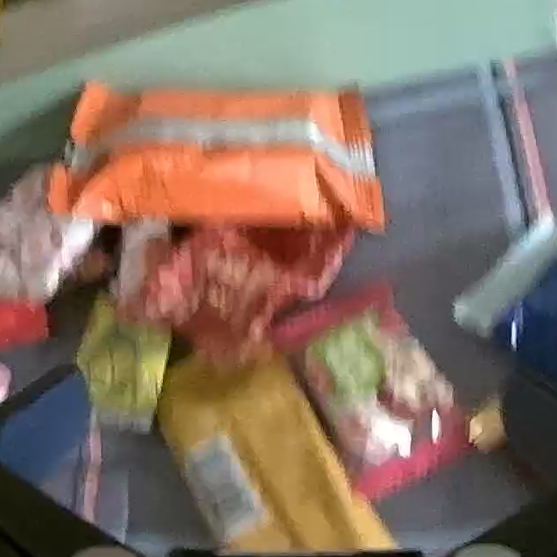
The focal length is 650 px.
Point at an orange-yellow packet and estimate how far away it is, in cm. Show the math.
Location: (178, 156)
Edges: (70, 152), (374, 162)
Apparent span = sqrt((374 - 70)^2 + (162 - 152)^2) = 304 px
Actual span: about 11.1 cm
Distance = focal length * actual span / apparent span = 650 * 11.1 / 304 = 23.7 cm
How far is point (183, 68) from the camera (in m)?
0.253
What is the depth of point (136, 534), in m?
0.195
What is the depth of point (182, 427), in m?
0.200
